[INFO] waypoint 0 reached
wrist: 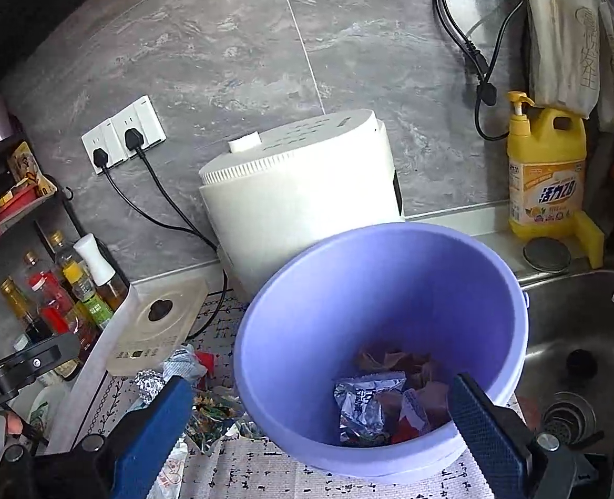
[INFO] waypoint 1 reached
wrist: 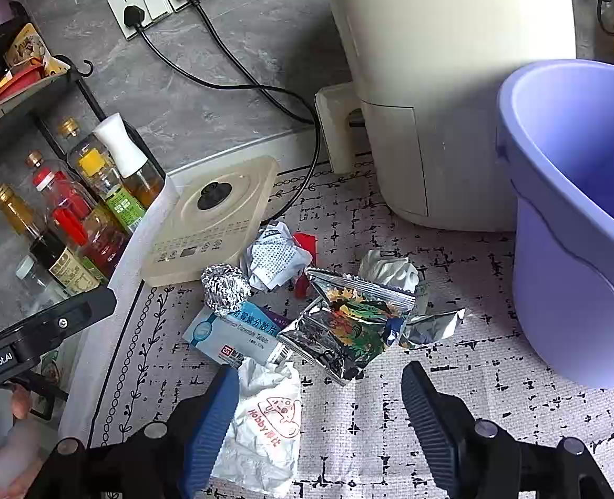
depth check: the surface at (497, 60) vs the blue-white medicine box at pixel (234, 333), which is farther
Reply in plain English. Farther: the blue-white medicine box at pixel (234, 333)
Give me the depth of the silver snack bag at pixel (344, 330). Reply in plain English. I'd say 21.7 cm.
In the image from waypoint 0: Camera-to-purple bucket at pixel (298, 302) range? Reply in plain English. The purple bucket at pixel (298, 302) sits about 27.5 cm away.
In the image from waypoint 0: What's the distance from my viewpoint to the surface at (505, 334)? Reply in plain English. About 16.3 cm from the camera.
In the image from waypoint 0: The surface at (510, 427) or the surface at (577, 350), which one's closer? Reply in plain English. The surface at (510, 427) is the nearer one.
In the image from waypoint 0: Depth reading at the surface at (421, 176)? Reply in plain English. 49.3 cm.
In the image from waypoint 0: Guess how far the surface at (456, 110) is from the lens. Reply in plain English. I'd say 42.9 cm.
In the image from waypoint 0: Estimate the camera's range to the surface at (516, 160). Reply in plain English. Estimated at 39.3 cm.
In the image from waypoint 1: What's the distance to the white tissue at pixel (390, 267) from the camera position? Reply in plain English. Roughly 26.2 cm from the viewpoint.
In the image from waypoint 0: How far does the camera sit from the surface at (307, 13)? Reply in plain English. Roughly 37.7 cm from the viewpoint.
